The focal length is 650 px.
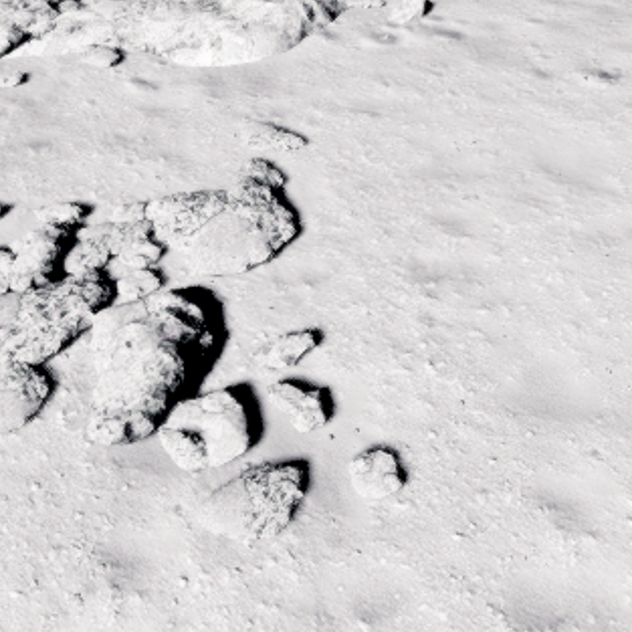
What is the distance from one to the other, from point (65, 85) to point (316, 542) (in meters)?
10.4

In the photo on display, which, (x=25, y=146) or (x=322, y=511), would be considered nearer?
(x=322, y=511)

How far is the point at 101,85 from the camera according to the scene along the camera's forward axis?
491 inches

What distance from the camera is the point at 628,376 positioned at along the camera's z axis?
296 inches

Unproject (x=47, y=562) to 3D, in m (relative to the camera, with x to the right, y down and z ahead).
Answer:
(-2.60, 2.39, 5.72)

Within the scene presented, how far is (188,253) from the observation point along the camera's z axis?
883cm

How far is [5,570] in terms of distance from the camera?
5640 mm

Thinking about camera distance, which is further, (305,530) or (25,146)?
(25,146)

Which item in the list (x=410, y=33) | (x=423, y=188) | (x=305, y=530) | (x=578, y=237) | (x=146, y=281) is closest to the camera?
(x=305, y=530)

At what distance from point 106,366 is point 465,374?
13.2ft

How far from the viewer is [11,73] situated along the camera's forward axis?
12.9 m

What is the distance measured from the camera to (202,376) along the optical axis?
7.38 m

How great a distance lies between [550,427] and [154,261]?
5259mm

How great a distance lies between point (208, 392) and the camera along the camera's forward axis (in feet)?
23.7

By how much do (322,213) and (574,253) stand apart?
3.29 metres

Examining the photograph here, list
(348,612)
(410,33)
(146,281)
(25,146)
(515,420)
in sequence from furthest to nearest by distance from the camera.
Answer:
1. (410,33)
2. (25,146)
3. (146,281)
4. (515,420)
5. (348,612)

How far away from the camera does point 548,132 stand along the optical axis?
36.1ft

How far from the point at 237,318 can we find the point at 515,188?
4.54 m

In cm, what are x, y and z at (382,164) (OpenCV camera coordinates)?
(92, -221, 1042)

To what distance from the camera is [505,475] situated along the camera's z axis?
6593 mm

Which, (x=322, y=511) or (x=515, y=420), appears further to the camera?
(x=515, y=420)

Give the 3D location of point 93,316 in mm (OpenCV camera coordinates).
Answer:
(-2793, 10, 7839)

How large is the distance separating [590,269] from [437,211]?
2109mm
